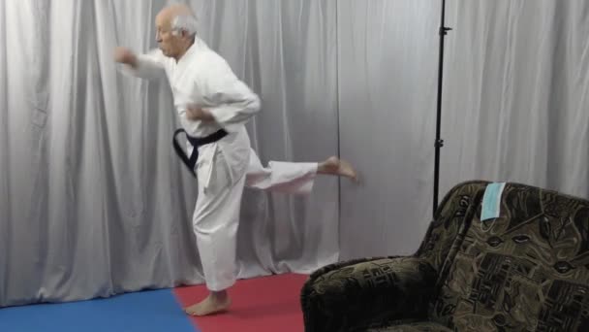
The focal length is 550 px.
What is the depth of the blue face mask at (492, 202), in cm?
188.5
